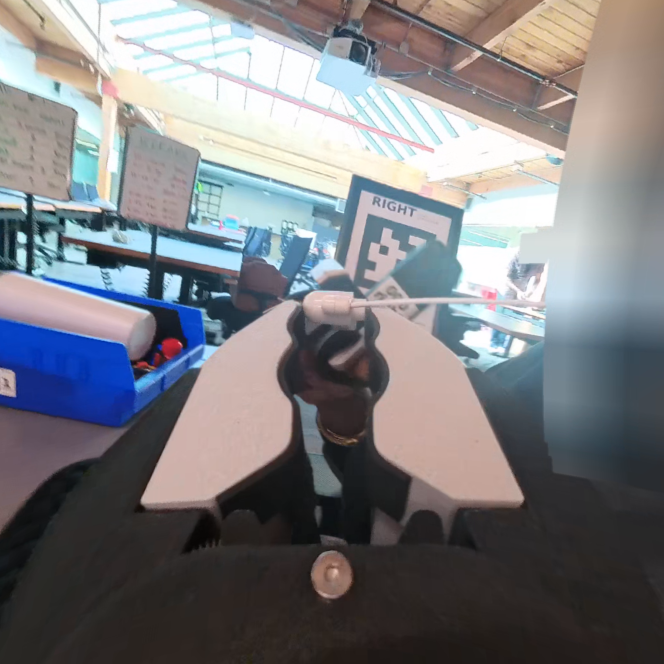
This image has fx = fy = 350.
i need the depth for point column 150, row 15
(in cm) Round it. It's roughly 468 centimeters from the lens.
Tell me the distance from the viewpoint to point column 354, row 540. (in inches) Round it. Somewhere near 13 inches.
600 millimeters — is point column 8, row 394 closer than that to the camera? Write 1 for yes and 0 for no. 1
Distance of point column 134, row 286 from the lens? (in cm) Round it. 334 centimeters or so.
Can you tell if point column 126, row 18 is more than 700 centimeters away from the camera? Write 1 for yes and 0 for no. 0
